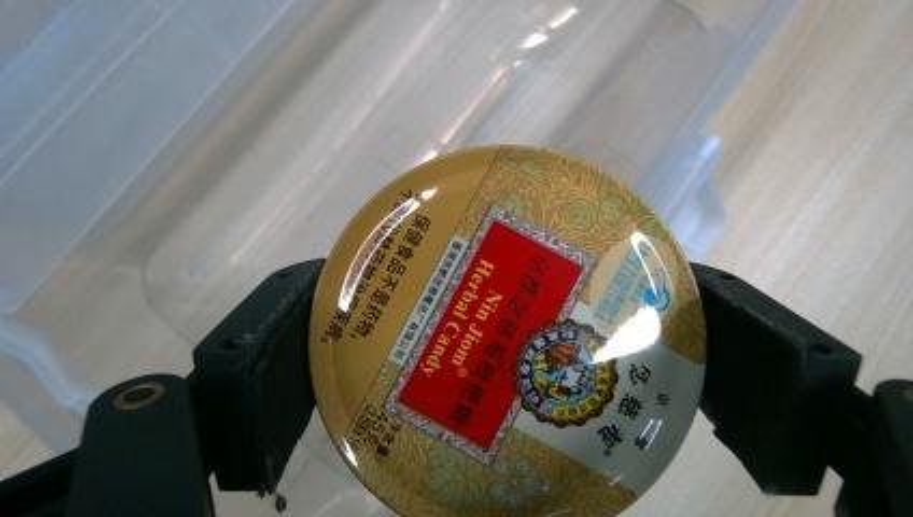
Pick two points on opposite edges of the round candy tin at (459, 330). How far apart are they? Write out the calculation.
True span ≈ 6.6 cm
Edge pixels: (311, 330), (703, 330)
Apparent span = 703 - 311 = 392 px
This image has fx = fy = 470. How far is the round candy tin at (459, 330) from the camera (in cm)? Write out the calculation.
Depth = focal length × true span / apparent span = 470 × 6.6 / 392 = 7.9 cm
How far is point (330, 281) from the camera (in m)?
0.079
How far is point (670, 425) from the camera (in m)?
0.077
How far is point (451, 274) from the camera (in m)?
0.078
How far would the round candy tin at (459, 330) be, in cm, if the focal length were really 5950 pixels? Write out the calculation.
Depth = focal length × true span / apparent span = 5950 × 6.6 / 392 = 100.2 cm
